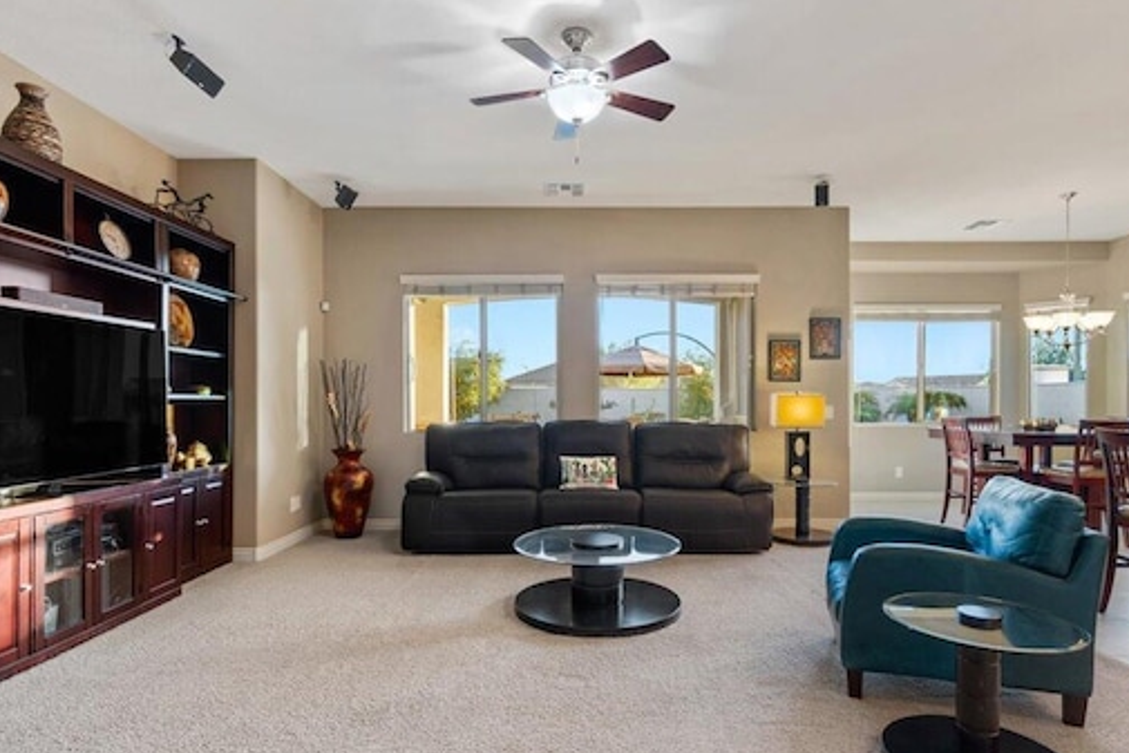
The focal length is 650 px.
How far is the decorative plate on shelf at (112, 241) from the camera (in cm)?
368.9
